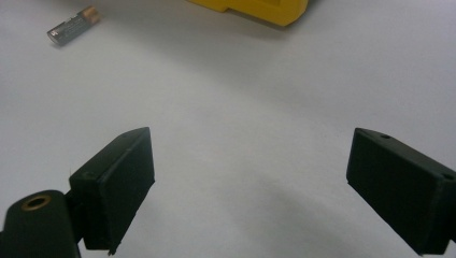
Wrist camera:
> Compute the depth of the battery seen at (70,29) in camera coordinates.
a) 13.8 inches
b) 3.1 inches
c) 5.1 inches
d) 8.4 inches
d
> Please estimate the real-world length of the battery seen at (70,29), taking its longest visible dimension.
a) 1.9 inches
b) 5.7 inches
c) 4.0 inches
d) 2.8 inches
a
